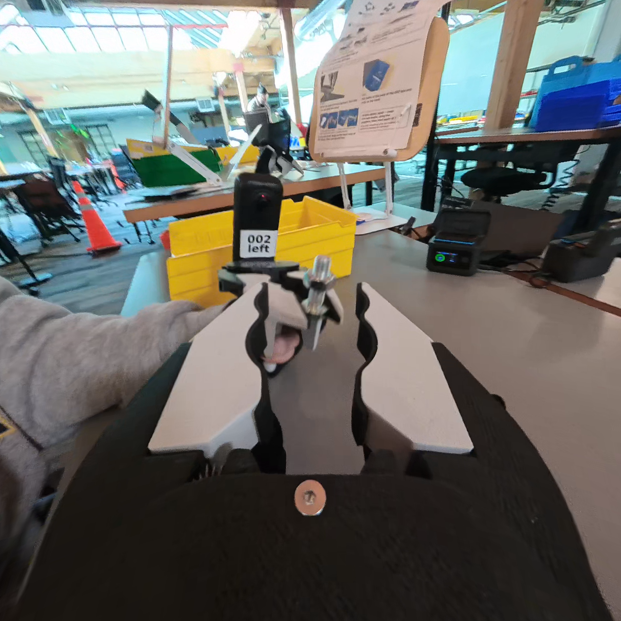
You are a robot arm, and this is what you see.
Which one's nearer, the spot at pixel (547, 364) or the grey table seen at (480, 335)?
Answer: The spot at pixel (547, 364).
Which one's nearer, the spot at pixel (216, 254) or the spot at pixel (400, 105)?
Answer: The spot at pixel (216, 254).
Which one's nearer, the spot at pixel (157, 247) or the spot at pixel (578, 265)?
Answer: The spot at pixel (578, 265).
